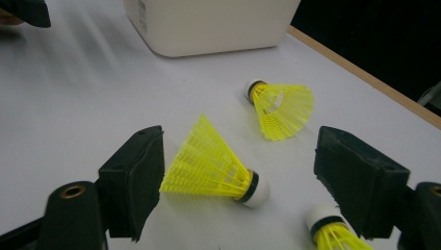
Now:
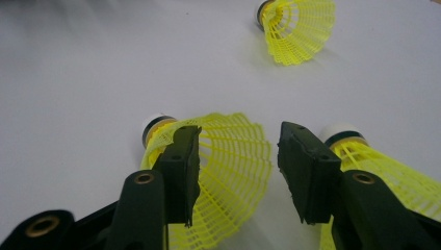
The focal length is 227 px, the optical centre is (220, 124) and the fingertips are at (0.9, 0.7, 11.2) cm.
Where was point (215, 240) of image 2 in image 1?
out of view
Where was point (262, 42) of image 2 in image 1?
[251, 115]
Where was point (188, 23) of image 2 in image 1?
[186, 90]
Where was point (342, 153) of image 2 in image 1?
[330, 237]
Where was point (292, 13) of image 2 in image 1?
[278, 94]
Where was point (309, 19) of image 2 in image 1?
[292, 102]
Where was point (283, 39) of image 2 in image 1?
[269, 114]
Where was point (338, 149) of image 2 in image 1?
[326, 232]
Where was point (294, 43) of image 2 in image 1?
[279, 119]
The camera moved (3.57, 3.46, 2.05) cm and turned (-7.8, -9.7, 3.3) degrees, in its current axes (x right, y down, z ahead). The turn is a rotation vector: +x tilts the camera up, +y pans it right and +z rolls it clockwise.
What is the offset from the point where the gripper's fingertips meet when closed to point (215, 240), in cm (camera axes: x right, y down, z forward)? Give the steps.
Match in image 1: out of view, so can't triangulate
Depth by eye ≈ 12.1 cm
Right of the camera = (x − centre x) × depth / focal length = (215 − 220) × 12.1 / 227 = -0.3 cm
Down from the camera = (y − centre y) × depth / focal length = (240 − 124) × 12.1 / 227 = 6.2 cm
Offset = (right, down, depth) − fingertips = (-0.3, 6.2, 12.1) − (0.9, 0.7, 11.2) = (-1.2, 5.5, 0.9) cm
Between the fingers? no
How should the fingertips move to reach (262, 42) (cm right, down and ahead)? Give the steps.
Match in image 1: (251, 115)
Lens distortion: small
Corrected for the turn = (251, 115) rotated by (7.8, 9.7, -3.3) degrees = (291, 80)
Disparity in y = 80 − 42 = 38 px
Pixels from centre = 80 − 124 = -44 px
Depth = (focal length × move down − pixels from centre × move ahead) / disparity = (227 × 3.46 − (-44) × 2.05) / 38 = (785.42 − (-90.2)) / 38 = 875.62 / 38 = 23.0 cm
Right of the camera = (x − centre x) × depth / focal length = (262 − 220) × 23.0 / 227 = 4.3 cm
Down from the camera = (y − centre y) × depth / focal length = (42 − 124) × 23.0 / 227 = -8.3 cm
Offset = (right, down, depth) − fingertips = (4.3, -8.3, 23.0) − (0.9, 0.7, 11.2) = (3.4, -9.0, 11.8) cm
Between the fingers? no
